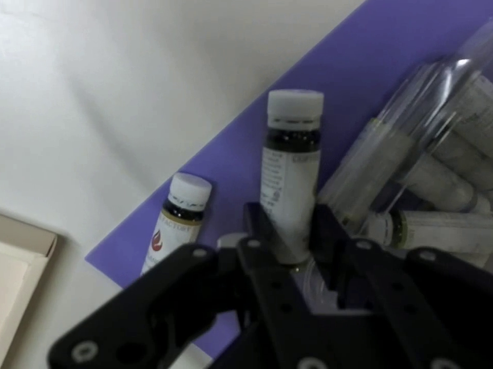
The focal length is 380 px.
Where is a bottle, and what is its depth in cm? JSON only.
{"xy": [183, 208], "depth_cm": 20.2}
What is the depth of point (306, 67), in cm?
20.9
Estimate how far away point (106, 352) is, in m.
0.081
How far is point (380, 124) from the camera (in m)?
0.207
